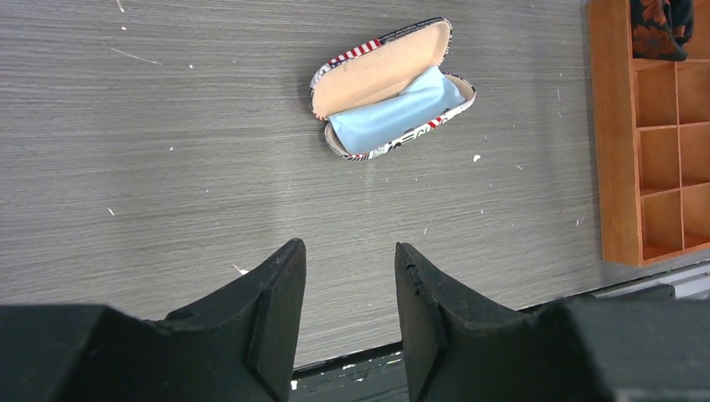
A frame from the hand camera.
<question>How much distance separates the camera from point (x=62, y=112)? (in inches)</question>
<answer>11.0</answer>
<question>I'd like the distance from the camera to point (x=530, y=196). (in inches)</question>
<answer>17.6</answer>
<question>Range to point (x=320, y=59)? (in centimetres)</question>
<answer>34.9</answer>
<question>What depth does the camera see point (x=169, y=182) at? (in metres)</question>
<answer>0.307</answer>
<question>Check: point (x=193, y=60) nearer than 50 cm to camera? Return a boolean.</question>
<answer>True</answer>
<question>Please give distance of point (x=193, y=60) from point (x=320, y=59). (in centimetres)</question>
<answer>11.4</answer>
